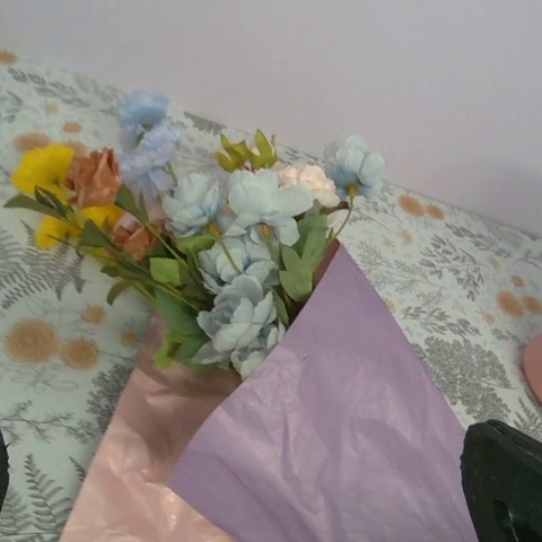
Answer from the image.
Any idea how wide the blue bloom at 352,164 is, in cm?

roughly 5.1 centimeters

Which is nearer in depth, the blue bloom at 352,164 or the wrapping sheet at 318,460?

the wrapping sheet

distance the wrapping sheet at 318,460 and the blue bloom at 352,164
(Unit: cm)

roughly 24.8 centimeters

